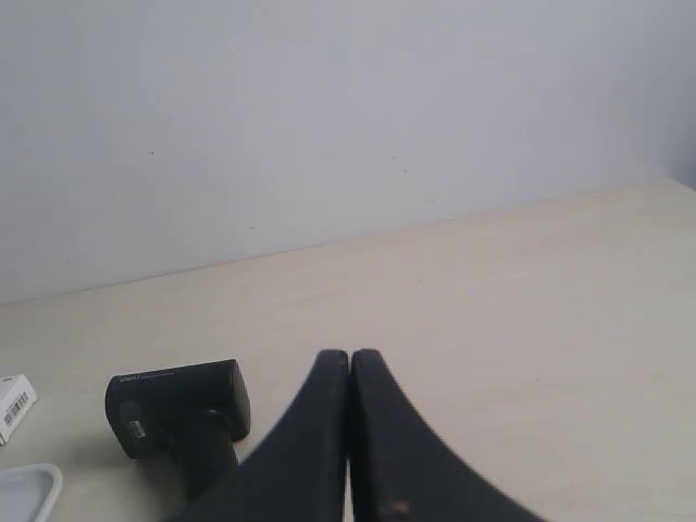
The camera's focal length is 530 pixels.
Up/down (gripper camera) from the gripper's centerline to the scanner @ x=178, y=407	down
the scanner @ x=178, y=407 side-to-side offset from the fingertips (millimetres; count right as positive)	-121
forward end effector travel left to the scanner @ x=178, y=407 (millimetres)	227
